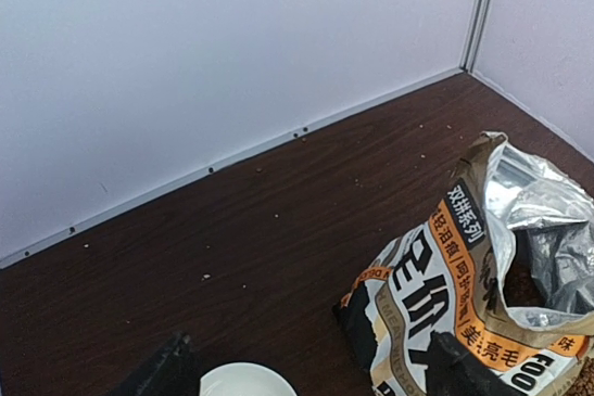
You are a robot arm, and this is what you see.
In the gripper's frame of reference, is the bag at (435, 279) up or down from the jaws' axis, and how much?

6.7 cm down

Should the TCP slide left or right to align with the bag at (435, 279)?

right

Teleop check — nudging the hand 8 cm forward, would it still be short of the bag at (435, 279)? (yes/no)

yes

